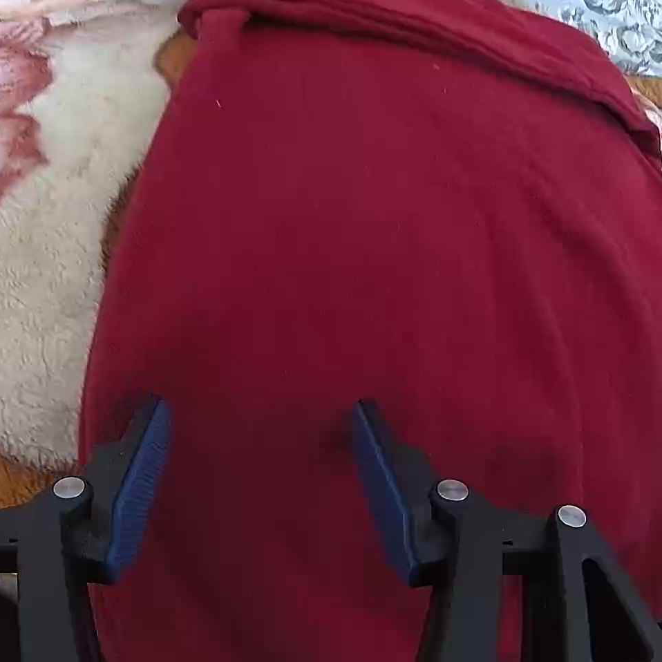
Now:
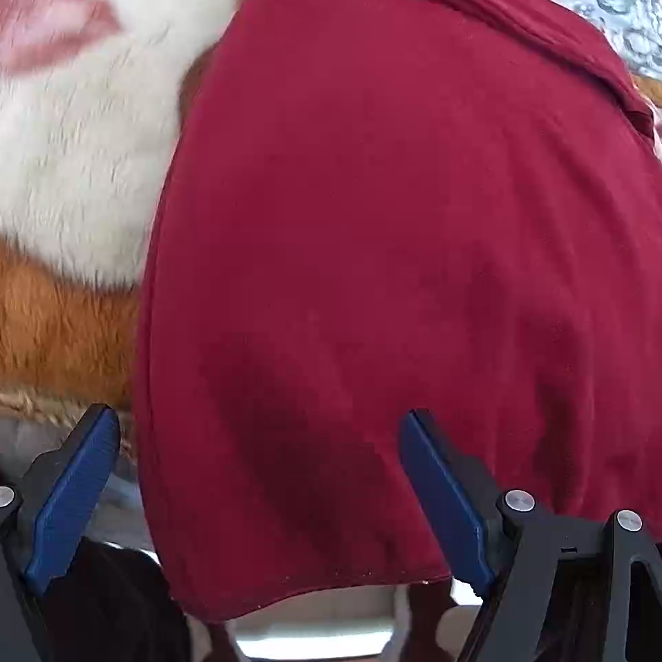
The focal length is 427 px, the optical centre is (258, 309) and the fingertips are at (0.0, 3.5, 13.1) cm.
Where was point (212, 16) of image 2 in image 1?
[142, 123]
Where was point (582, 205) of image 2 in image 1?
[579, 276]
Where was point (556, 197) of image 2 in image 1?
[546, 279]
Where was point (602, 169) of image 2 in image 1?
[601, 217]
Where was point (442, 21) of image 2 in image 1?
[411, 68]
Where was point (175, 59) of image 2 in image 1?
[99, 192]
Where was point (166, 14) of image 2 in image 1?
[94, 128]
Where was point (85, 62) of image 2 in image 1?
[8, 209]
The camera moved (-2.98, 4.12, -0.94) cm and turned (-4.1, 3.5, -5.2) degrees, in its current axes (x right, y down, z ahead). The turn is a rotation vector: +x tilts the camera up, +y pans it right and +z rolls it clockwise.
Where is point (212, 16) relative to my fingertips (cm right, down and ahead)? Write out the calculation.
Same point in image 1: (142, 123)
Lens distortion: large, but it mostly cancels out here
Corrected for the turn = (142, 123) rotated by (4.1, -3.5, 5.2) degrees = (129, 70)
Parallax in x = 129 - 212 = -83 px
Pixels from centre = 129 - 258 = -129 px
Depth = (focal length * move right - pixels from centre * move ahead) / parallax = (427 * (-2.98) - (-129) * (-0.94)) / (-83) = (-1272.46 - 121.26) / (-83) = -1393.72 / (-83) = 16.8 cm
Right of the camera ≈ -2.2 cm
Down from the camera ≈ -13.9 cm
From the fingertips = (right, down, depth) - fingertips = (-2.2, -13.9, 16.8) - (0.0, 3.5, 13.1) = (-2.2, -17.4, 3.7) cm
Would the fingertips close on that exact spot? no
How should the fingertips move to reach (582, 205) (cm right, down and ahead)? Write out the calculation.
Same point in image 1: (579, 276)
Lens distortion: too large to triangulate
Depth ≈ 16.4 cm
Right of the camera ≈ 16.3 cm
Down from the camera ≈ -5.2 cm
From the fingertips = (right, down, depth) - fingertips = (16.3, -5.2, 16.4) - (0.0, 3.5, 13.1) = (16.3, -8.7, 3.3) cm
Would the fingertips close on that exact spot? no
